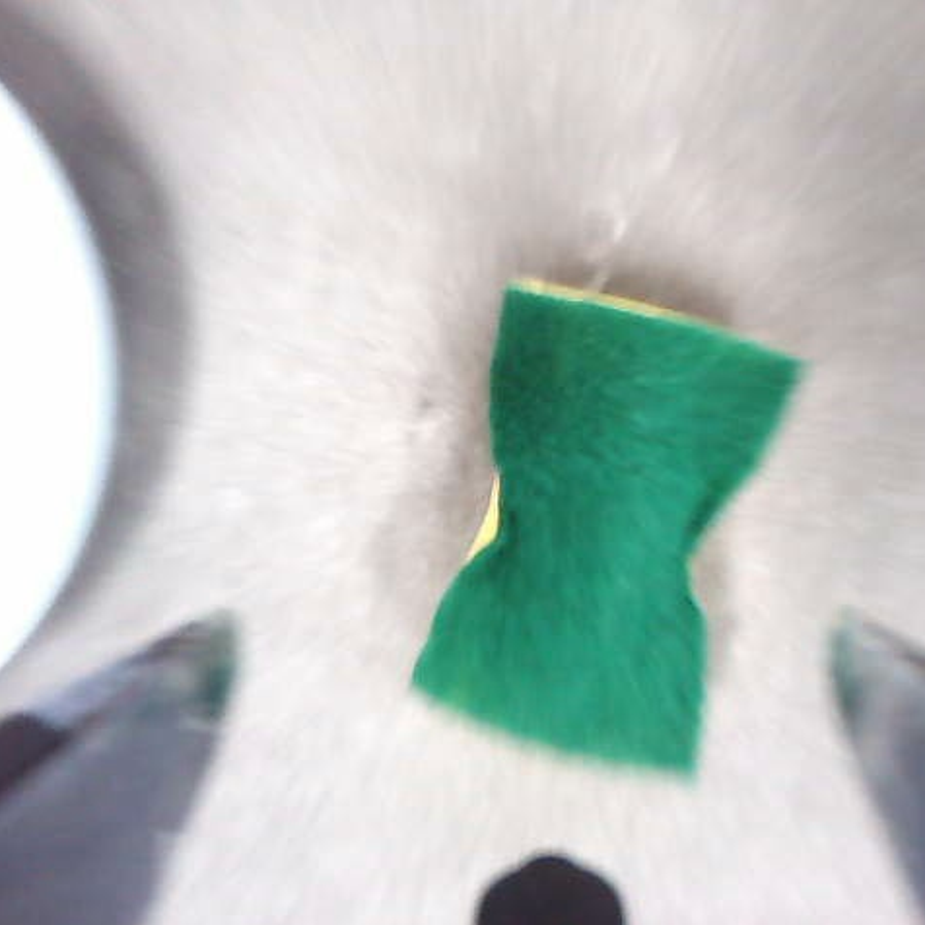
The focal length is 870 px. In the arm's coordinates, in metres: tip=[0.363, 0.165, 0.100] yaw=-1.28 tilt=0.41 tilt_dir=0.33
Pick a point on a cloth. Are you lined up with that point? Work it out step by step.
Cloth: pixel (609, 519)
Where the gripper would land: (537, 589)
Offset right in the image ≈ 0.015 m
Offset up in the image ≈ 0.015 m
Image right, in the arm's axes = (cos(yaw), sin(yaw)) = (cos(-1.28), sin(-1.28)) = (0.287, -0.958)
Image up, in the arm's axes = (-sin(yaw), cos(yaw)) = (0.958, 0.287)
Move = offset right * image right + offset up * image up = 0.015 * (0.287, -0.958) + 0.015 * (0.958, 0.287) = (0.019, -0.010) m
Goal = tip + move = (0.363, 0.165) + (0.019, -0.010) = (0.382, 0.155) m
Length of the move = sqrt(0.019^2 + (-0.010)^2) = 0.021 m
Lined up (within 0.02 m)? 0.021 >= 0.02, so no
